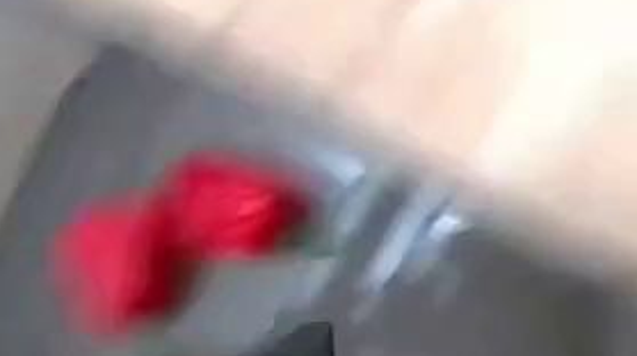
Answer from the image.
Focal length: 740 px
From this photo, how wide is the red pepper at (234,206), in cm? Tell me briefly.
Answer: Around 2.4 centimetres across.
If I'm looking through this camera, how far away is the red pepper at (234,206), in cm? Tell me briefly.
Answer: About 17.1 centimetres from the camera.
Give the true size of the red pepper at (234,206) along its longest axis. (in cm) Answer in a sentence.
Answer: I'd put the red pepper at (234,206) at 3.4 centimetres.
